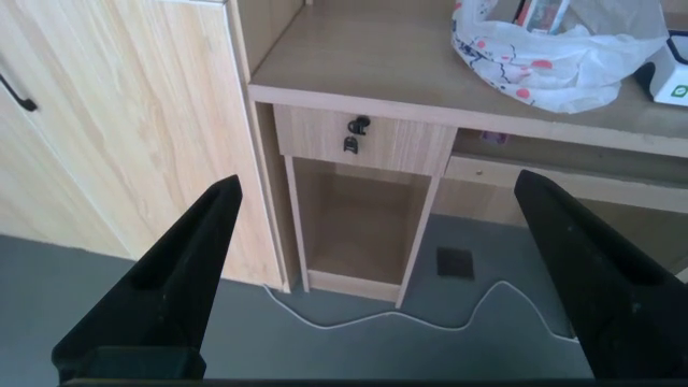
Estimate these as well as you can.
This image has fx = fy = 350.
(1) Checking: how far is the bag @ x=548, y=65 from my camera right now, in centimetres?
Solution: 49.9 cm
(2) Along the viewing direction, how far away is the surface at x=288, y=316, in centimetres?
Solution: 98.7 cm
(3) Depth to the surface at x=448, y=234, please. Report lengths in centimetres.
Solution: 117.0 cm
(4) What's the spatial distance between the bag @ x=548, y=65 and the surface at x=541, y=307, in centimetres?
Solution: 79.1 cm
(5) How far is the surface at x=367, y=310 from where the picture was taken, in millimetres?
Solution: 1010 mm
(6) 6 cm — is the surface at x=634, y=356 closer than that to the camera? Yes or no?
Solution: no
